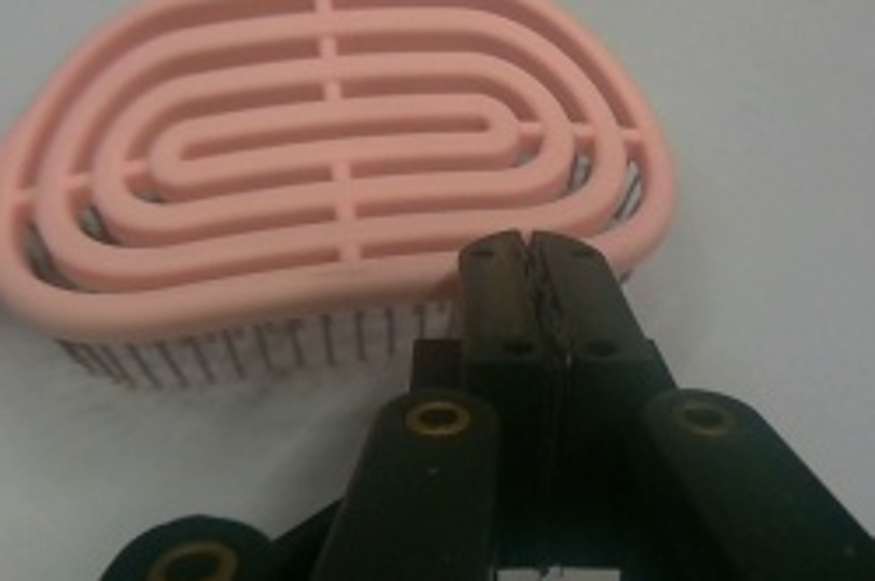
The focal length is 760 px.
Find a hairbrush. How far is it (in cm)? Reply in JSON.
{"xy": [316, 124], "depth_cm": 11.2}
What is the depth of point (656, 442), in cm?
6.9
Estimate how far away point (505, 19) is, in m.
0.132
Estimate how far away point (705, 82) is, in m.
0.185
